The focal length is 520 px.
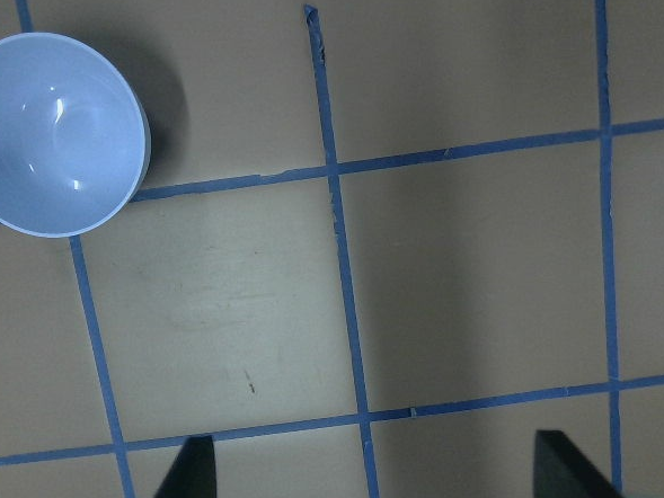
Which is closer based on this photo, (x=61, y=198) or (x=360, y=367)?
(x=61, y=198)

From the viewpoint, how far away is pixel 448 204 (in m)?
0.47

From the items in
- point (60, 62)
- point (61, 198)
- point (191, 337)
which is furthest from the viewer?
point (191, 337)

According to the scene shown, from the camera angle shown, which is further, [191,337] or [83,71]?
[191,337]

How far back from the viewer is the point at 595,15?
0.44m

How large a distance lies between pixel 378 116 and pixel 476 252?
5.93 inches

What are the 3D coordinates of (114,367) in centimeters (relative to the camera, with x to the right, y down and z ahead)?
(-20.5, 11.2, 49.1)

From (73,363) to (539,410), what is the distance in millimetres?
445

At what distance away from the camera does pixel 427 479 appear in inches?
20.13

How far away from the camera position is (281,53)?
444 mm

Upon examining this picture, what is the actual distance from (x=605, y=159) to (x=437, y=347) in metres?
0.22

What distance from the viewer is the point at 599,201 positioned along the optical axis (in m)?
0.47

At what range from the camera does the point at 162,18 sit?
439mm

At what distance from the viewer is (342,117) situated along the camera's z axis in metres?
0.45

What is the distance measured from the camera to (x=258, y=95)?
44.9 centimetres

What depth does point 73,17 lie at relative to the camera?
0.44 metres

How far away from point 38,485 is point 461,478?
0.42m

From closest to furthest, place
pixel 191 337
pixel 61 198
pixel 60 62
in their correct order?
pixel 60 62, pixel 61 198, pixel 191 337

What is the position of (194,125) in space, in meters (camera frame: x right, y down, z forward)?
(-0.119, -0.107, 0.454)

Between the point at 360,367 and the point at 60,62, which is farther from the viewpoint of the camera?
the point at 360,367

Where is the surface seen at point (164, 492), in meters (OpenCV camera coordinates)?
(-0.037, 0.054, 0.115)

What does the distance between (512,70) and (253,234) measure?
0.872 feet

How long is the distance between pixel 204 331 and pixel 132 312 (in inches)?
2.70
